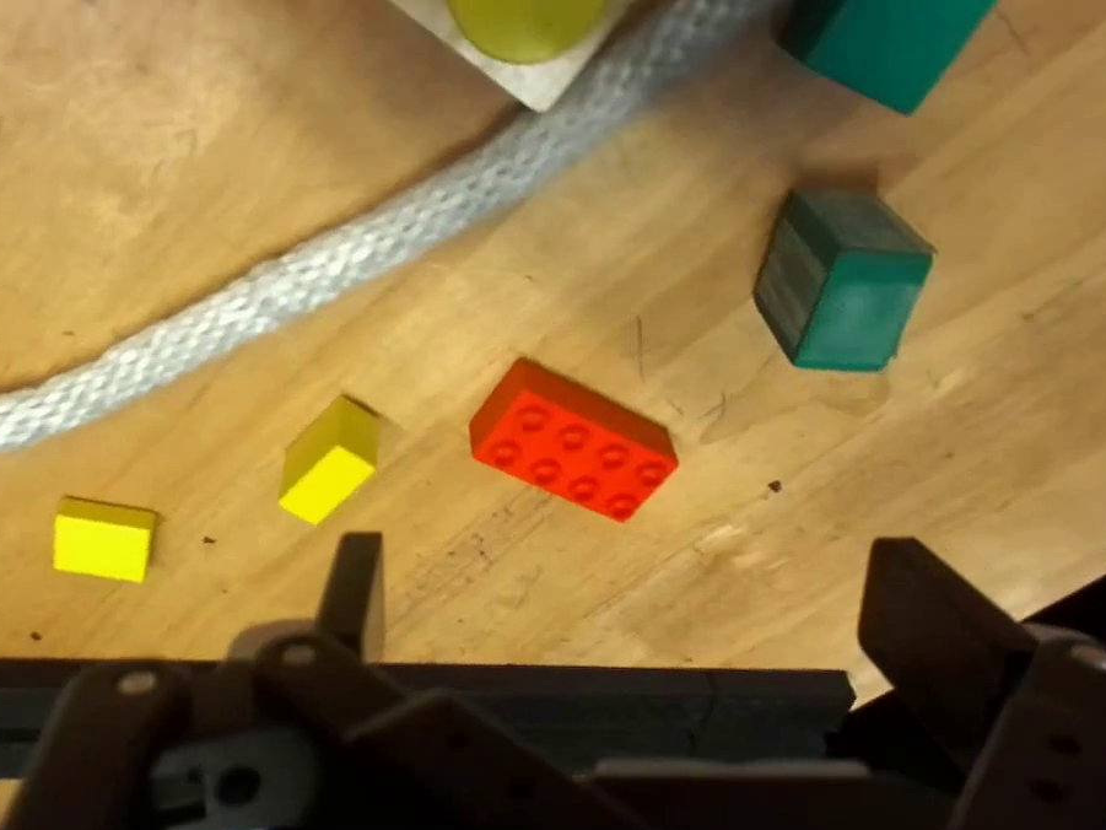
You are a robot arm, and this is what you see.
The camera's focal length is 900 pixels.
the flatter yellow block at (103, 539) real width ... 3.4 centimeters
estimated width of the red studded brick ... 3.7 centimeters
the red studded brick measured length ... 6.6 centimeters
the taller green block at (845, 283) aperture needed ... 4.6 centimeters
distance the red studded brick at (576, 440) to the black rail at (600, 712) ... 15.9 centimeters
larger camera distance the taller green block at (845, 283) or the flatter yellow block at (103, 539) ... the flatter yellow block
